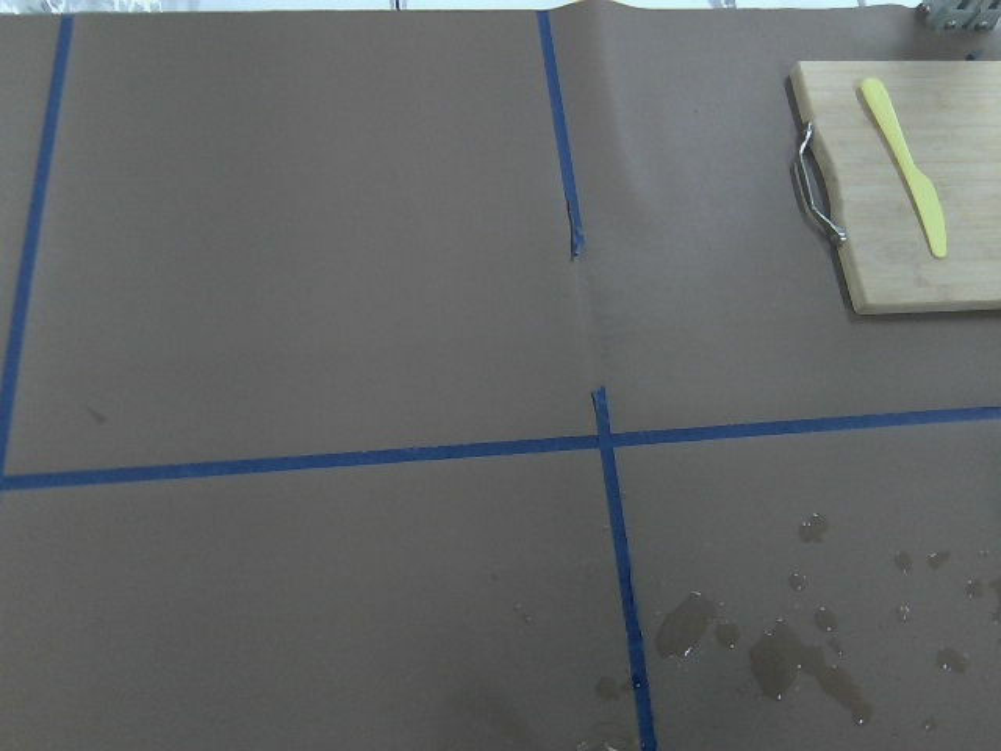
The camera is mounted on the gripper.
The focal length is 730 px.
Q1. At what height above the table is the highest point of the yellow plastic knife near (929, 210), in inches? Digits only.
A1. 0.9

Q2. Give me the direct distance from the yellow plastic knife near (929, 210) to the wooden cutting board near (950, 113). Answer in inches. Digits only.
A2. 4.4

